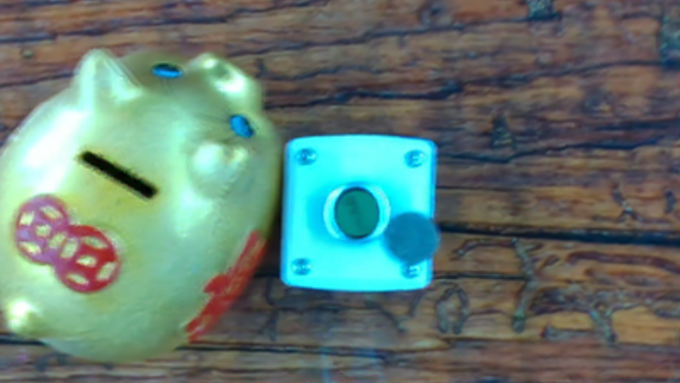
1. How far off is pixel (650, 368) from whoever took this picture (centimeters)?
43.5
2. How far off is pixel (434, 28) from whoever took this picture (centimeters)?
44.5
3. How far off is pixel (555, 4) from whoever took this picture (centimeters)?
44.3
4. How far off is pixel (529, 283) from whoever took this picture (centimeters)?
43.9
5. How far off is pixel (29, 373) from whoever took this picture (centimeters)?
44.9
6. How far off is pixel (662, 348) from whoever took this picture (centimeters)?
43.5
